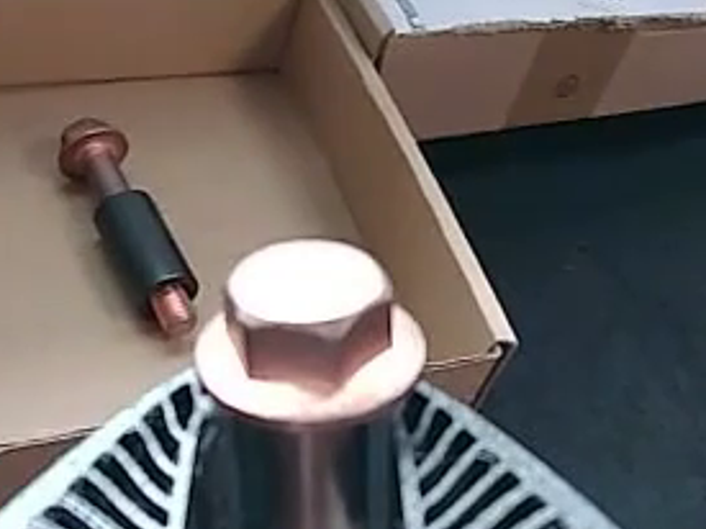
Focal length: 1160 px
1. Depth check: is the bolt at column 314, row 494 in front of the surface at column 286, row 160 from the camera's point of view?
yes
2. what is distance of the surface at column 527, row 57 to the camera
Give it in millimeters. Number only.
422
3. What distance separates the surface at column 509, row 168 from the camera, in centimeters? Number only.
43.4
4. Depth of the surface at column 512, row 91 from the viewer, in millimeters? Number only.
434
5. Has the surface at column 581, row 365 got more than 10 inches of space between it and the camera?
yes
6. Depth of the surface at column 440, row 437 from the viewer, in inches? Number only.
4.4
